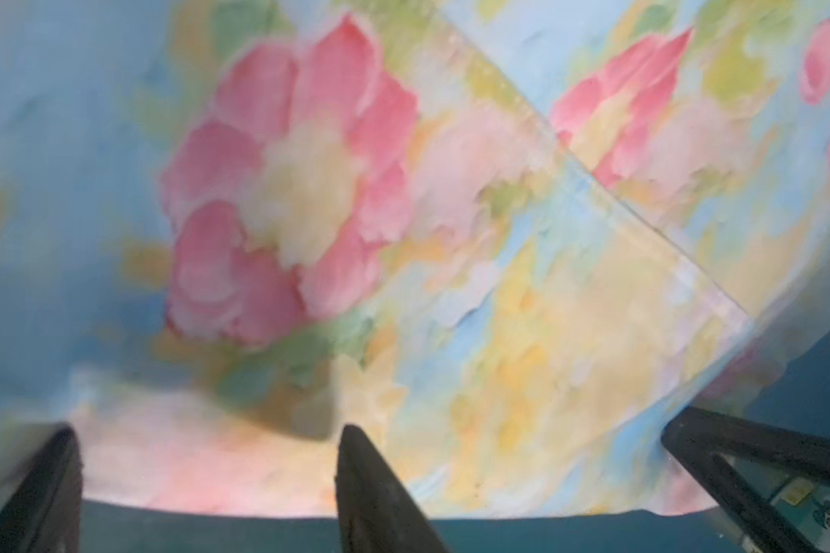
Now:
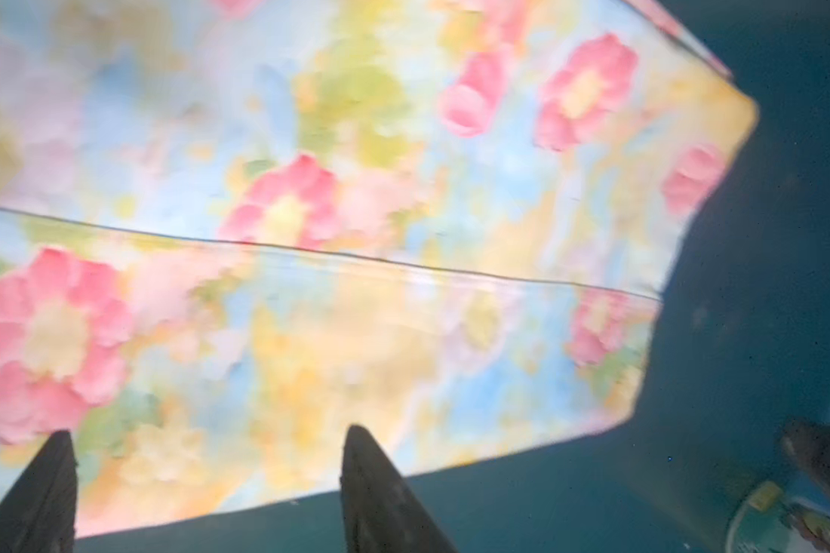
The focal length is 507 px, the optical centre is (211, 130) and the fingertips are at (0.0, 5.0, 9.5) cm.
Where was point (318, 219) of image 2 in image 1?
[627, 145]
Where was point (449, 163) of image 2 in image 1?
[779, 127]
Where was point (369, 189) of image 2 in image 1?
[692, 127]
